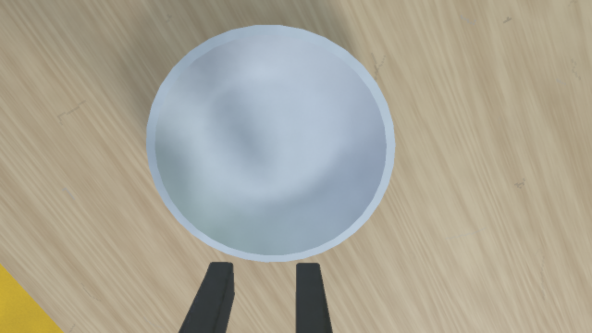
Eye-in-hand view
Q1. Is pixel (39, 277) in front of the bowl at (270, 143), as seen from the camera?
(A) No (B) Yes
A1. A

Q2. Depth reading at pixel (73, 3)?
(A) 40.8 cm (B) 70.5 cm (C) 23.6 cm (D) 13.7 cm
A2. D

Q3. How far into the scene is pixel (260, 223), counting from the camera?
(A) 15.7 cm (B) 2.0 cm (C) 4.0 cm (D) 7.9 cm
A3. A

